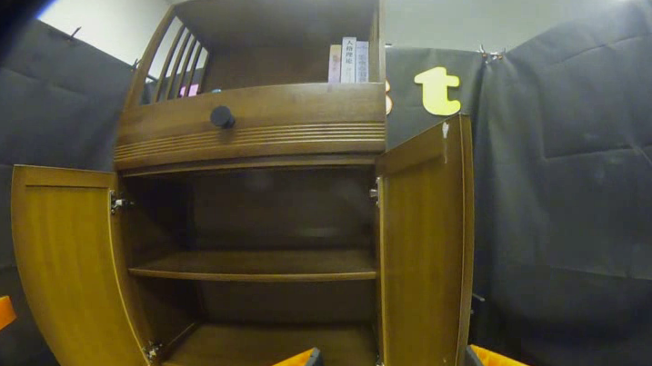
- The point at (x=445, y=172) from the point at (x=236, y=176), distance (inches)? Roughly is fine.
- 29 inches
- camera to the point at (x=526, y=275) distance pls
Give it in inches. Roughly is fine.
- 28 inches
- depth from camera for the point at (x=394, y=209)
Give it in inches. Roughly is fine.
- 15 inches
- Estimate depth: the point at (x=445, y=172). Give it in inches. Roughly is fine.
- 10 inches
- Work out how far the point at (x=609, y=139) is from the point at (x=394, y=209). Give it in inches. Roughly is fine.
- 26 inches
